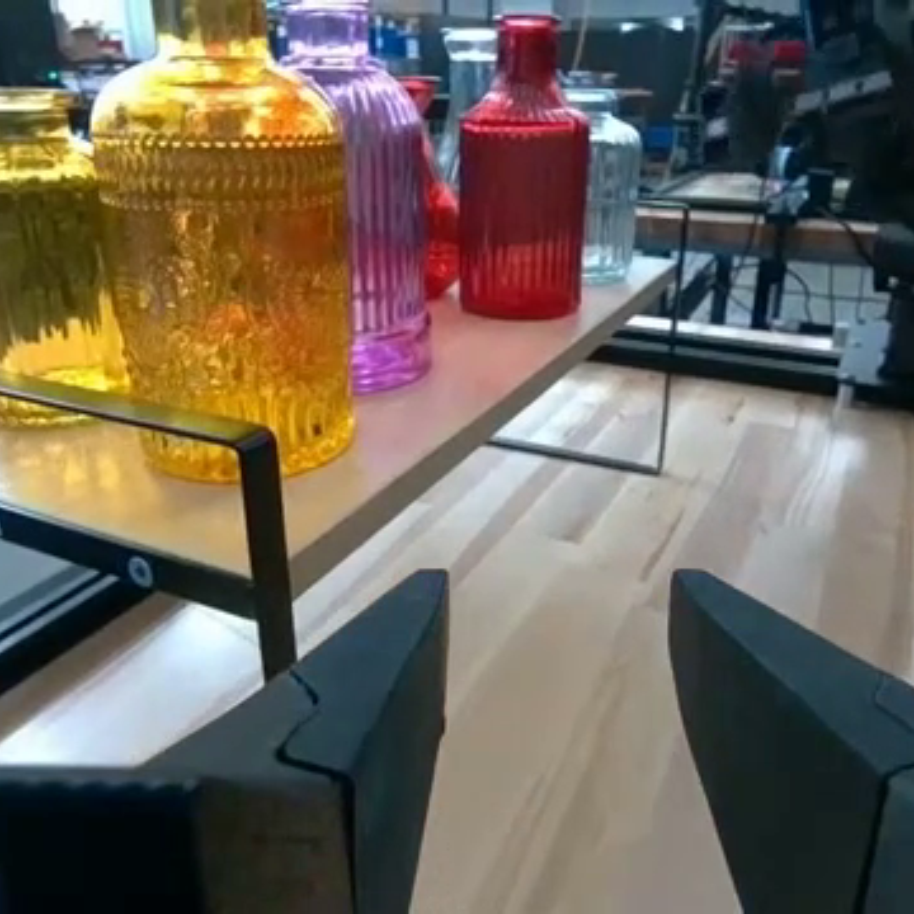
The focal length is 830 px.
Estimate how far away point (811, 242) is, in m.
1.645
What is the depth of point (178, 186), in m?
0.185
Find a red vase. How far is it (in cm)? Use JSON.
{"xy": [526, 130], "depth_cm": 34.6}
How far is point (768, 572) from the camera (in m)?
0.457
